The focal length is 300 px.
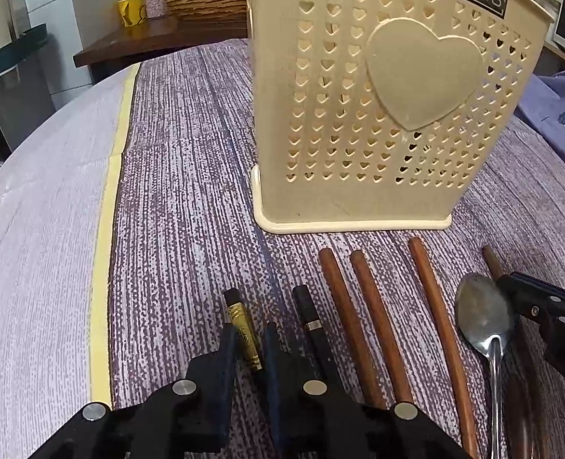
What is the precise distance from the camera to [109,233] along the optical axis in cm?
15.6

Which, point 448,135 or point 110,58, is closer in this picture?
point 448,135

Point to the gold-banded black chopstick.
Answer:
[239, 322]

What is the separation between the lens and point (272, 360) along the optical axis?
88 millimetres

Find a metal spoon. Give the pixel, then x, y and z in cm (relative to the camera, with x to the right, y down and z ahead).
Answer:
[484,317], at (11.4, 4.5, 13.1)

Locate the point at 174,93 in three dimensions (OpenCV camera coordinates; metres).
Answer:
(-0.109, -0.147, 0.275)

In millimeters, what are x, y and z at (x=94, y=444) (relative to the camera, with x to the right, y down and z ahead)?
(-42, 49, 44)

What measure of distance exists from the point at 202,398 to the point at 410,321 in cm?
10.8

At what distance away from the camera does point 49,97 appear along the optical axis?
62.5cm

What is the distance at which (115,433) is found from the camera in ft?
0.171

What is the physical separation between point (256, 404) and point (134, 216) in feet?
0.425

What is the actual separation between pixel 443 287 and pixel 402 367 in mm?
57

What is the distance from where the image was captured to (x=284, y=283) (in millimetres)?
144

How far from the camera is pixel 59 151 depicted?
21.1cm

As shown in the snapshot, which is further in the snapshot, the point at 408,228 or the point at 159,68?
the point at 159,68

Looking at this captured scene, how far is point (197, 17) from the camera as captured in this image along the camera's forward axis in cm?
55.9

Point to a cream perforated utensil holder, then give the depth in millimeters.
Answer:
(387, 91), 103 millimeters

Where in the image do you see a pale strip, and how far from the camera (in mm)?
[25,268], 134 mm

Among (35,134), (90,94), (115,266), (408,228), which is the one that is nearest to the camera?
(115,266)

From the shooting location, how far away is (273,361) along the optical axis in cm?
8.7

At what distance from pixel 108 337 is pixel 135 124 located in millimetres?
197
